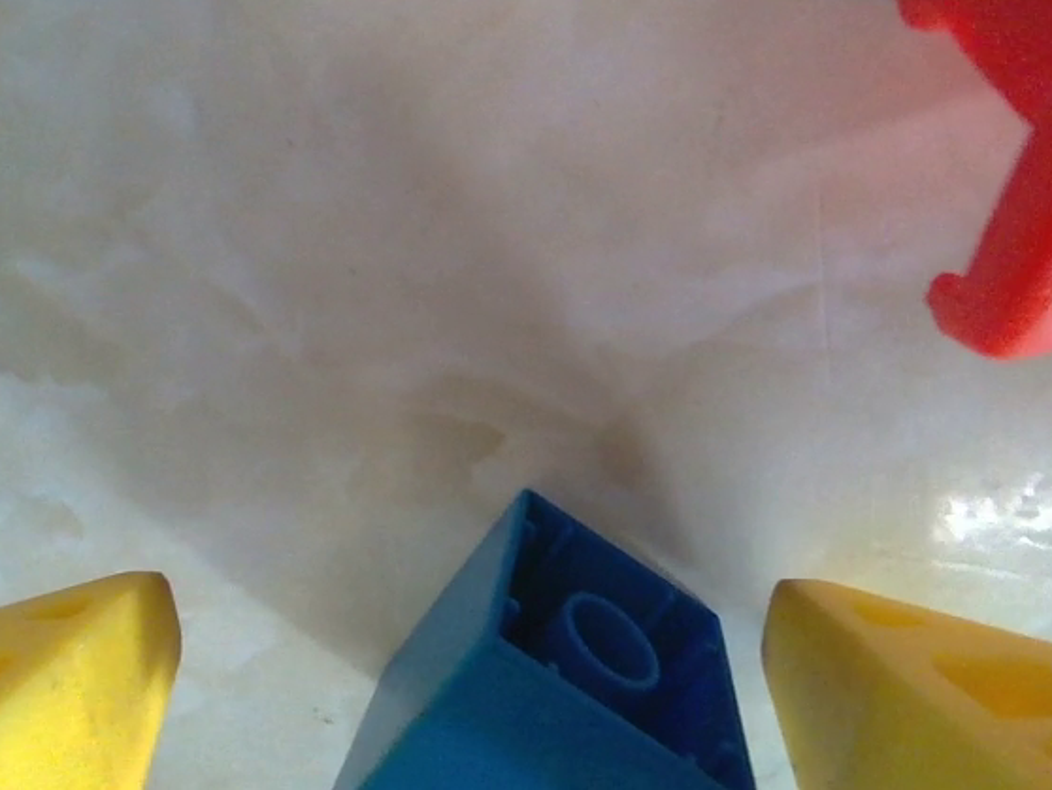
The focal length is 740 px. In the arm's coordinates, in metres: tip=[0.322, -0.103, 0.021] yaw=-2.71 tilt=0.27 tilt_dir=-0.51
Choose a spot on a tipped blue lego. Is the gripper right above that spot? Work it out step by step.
Tipped blue lego: at (496, 715)
Going straight down, the gripper lands at: (470, 614)
Offset right in the image ≈ 0.005 m
Offset up in the image ≈ 0.004 m
Image right, in the arm's axes = (cos(yaw), sin(yaw)) = (cos(-2.71), sin(-2.71)) = (-0.908, -0.418)
Image up, in the arm's axes = (-sin(yaw), cos(yaw)) = (0.418, -0.908)
Move = offset right · image right + offset up · image up = 0.005 · (-0.908, -0.418) + 0.004 · (0.418, -0.908) = (-0.003, -0.006) m
Goal = tip + move = (0.322, -0.103) + (-0.003, -0.006) = (0.319, -0.109) m
Distance to move = √((-0.003)² + (-0.006)²) = 0.007 m
Lined up (within 0.02 m)? 0.007 < 0.02, so yes
